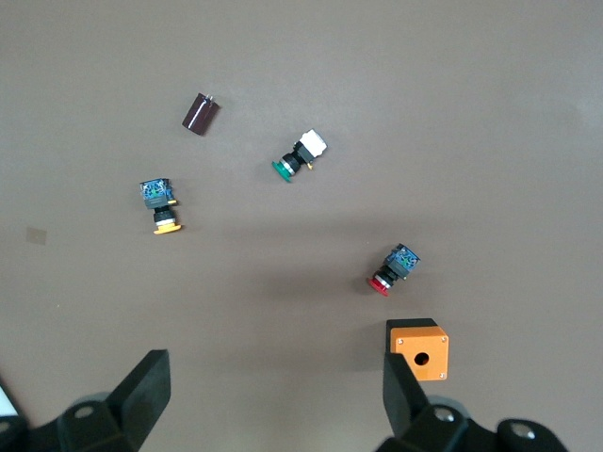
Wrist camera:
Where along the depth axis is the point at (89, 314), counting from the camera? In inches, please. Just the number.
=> 22.9
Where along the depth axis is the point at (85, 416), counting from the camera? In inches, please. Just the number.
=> 4.1
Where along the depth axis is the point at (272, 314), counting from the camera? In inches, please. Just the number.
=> 23.0
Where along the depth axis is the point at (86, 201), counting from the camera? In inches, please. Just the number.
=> 21.6
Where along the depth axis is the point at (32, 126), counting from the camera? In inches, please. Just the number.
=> 20.8
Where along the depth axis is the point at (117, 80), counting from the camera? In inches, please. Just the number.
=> 20.4
